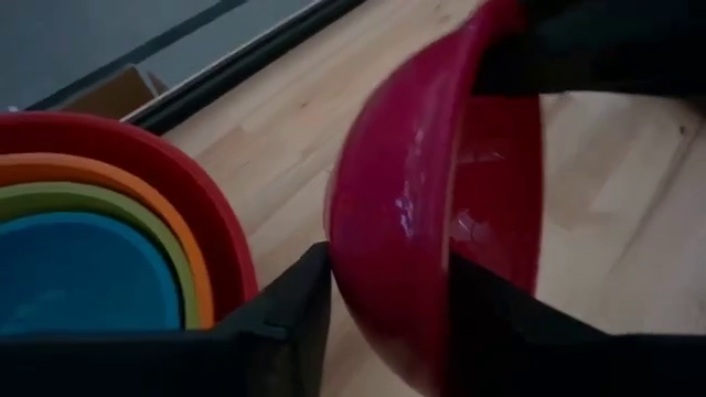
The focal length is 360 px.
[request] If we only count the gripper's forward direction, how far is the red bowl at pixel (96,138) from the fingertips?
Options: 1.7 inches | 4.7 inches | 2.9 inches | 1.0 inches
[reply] 4.7 inches
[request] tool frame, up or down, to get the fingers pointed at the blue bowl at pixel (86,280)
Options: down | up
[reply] down
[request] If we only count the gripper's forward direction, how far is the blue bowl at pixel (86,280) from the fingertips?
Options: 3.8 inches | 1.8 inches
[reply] 3.8 inches
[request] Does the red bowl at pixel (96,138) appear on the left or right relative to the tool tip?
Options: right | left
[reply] left
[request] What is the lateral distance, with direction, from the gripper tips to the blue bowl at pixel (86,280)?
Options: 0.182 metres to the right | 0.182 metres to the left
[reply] 0.182 metres to the left
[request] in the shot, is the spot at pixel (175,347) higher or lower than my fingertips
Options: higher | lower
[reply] lower
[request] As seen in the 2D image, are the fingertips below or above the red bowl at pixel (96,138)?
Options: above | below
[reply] below
